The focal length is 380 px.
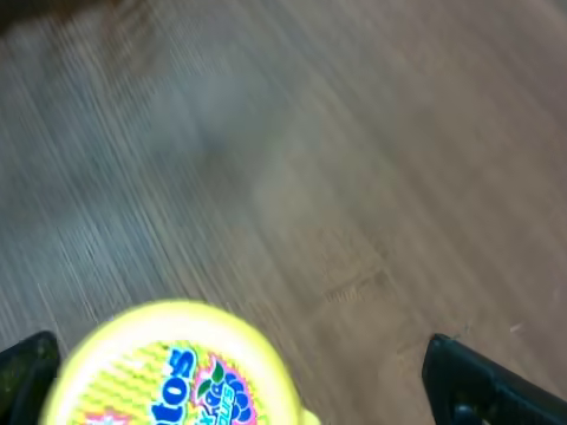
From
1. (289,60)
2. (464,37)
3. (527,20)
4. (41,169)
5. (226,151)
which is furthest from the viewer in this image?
(527,20)

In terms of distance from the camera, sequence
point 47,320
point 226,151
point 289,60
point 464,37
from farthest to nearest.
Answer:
point 464,37 > point 289,60 > point 226,151 > point 47,320

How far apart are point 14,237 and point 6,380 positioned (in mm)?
115

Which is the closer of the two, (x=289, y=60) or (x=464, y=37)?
(x=289, y=60)

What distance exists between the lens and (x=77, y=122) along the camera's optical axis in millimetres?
189

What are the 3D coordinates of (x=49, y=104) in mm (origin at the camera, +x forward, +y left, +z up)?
(188, 123, 57)

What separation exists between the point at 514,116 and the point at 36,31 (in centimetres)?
31.3

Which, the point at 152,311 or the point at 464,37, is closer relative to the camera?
the point at 152,311

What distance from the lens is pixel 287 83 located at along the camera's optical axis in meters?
0.238

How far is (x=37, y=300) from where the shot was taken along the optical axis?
153mm

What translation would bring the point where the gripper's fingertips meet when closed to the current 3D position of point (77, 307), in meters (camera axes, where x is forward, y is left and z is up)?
(0.063, 0.079, -0.007)

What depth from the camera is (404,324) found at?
0.198 meters

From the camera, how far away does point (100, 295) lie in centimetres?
16.1

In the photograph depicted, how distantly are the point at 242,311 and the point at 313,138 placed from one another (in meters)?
0.108

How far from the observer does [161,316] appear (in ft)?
0.263

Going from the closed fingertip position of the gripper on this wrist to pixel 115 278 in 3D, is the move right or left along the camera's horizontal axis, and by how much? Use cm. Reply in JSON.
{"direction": "left", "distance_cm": 6.6}

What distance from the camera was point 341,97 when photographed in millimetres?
246

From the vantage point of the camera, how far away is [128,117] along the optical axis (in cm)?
19.8

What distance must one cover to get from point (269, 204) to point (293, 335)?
0.218 ft

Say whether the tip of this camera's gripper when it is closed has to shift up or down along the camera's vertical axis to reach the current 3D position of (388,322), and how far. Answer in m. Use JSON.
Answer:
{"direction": "down", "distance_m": 0.020}

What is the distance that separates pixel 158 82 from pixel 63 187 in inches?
3.19

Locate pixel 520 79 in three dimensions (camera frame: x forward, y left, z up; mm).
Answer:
(302, -174, 98)

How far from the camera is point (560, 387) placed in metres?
0.209

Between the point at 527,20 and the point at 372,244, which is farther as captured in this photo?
the point at 527,20

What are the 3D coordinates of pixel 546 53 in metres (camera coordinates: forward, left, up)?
(0.324, -0.206, 0.126)

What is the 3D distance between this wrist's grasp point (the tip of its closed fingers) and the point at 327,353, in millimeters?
97

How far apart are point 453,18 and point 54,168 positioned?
12.05 inches
